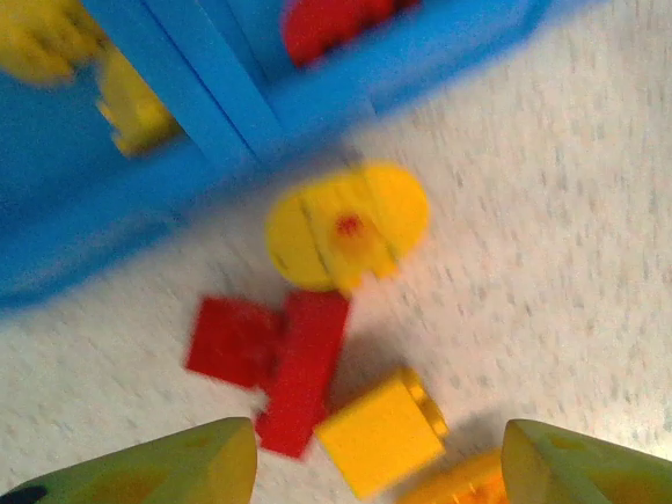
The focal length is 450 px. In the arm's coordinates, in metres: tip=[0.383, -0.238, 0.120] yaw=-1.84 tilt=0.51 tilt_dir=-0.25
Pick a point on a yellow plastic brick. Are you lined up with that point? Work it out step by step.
Yellow plastic brick: pixel (382, 437)
Going straight down, the gripper lands at: (381, 364)
Gap right in the picture ≈ 0.001 m
Gap up in the picture ≈ -0.023 m
Picture right, in the arm's axes = (cos(yaw), sin(yaw)) = (cos(-1.84), sin(-1.84)) = (-0.266, -0.964)
Picture up, in the arm's axes = (-sin(yaw), cos(yaw)) = (0.964, -0.266)
Move = gap right × picture right + gap up × picture up = 0.001 × (-0.266, -0.964) + (-0.023) × (0.964, -0.266) = (-0.022, 0.005) m
Goal = tip + move = (0.383, -0.238) + (-0.022, 0.005) = (0.361, -0.233) m
Distance to move = √((-0.022)² + 0.005²) = 0.023 m
Lined up (within 0.02 m)? 0.023 ≥ 0.02, so no
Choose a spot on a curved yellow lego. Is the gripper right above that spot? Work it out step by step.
Curved yellow lego: pixel (349, 225)
Going straight down, the gripper lands at: (381, 364)
Gap right in the picture ≈ -0.012 m
Gap up in the picture ≈ 0.057 m
Picture right, in the arm's axes = (cos(yaw), sin(yaw)) = (cos(-1.84), sin(-1.84)) = (-0.266, -0.964)
Picture up, in the arm's axes = (-sin(yaw), cos(yaw)) = (0.964, -0.266)
Move = gap right × picture right + gap up × picture up = -0.012 × (-0.266, -0.964) + 0.057 × (0.964, -0.266) = (0.058, -0.004) m
Goal = tip + move = (0.383, -0.238) + (0.058, -0.004) = (0.441, -0.242) m
Distance to move = √(0.058² + (-0.004)²) = 0.058 m
Lined up (within 0.02 m)? 0.058 ≥ 0.02, so no
